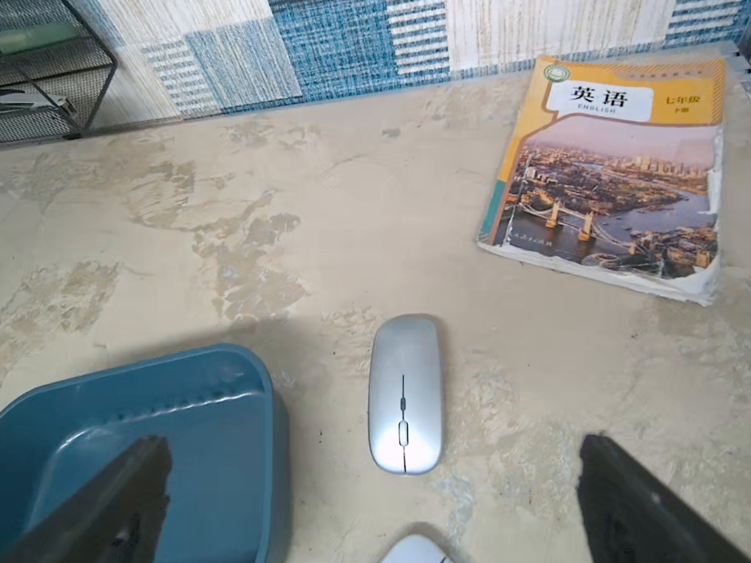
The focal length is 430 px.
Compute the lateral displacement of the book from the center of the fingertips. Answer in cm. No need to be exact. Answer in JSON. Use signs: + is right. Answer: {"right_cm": 21}
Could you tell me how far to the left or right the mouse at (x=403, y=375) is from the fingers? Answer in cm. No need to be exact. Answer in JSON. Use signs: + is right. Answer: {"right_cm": 2}
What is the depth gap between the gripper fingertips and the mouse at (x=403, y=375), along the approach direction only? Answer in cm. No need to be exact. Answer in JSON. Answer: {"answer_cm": 19}
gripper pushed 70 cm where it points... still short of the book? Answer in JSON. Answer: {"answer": false}
